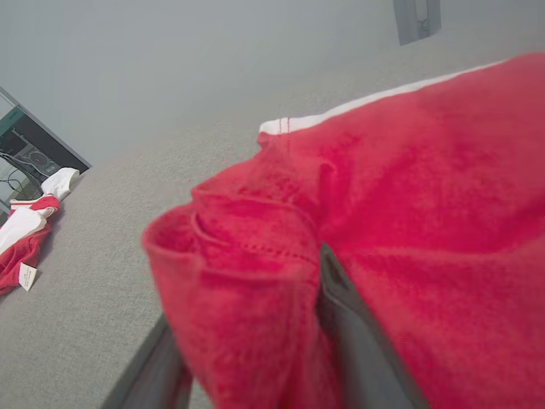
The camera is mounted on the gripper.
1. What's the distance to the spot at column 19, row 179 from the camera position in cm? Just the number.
184.1
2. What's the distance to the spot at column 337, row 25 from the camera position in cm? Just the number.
51.4
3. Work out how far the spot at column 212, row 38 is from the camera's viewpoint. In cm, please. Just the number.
56.6
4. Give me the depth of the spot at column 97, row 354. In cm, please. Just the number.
16.8
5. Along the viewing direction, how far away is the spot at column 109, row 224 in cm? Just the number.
28.0
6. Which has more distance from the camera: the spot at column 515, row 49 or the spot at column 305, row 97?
spot at column 305, row 97
